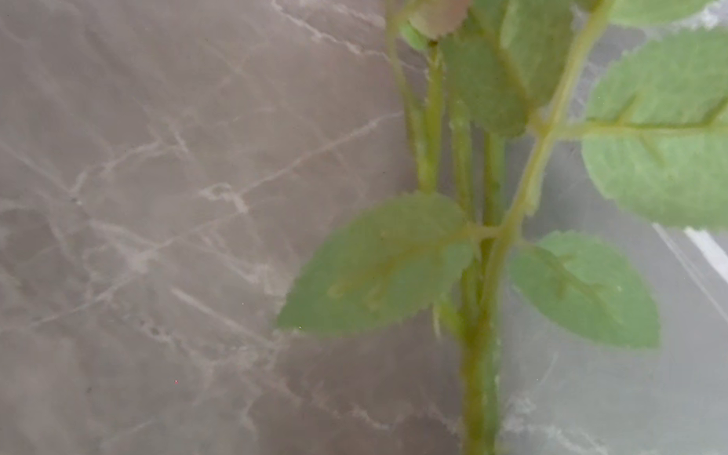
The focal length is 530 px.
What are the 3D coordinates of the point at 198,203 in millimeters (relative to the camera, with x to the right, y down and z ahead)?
(-32, -5, 122)

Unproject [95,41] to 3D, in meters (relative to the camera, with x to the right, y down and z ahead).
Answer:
(-0.053, -0.036, 0.125)

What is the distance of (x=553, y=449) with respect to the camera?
0.11 meters

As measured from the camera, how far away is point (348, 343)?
11.8 centimetres

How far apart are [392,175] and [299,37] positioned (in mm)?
35

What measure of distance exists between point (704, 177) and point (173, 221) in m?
0.10

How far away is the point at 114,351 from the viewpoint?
121 mm

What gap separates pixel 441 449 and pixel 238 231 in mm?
61

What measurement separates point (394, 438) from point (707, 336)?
77 mm

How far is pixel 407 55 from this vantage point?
12.1 cm

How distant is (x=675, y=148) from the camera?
77 mm

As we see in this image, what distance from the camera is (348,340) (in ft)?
0.39

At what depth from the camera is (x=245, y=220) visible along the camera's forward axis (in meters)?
0.12

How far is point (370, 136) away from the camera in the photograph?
121 mm

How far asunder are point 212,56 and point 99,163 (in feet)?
0.10

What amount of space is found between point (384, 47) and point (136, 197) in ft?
0.19

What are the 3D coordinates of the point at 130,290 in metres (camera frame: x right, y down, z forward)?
(-0.044, 0.011, 0.121)

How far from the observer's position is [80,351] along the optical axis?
121 mm
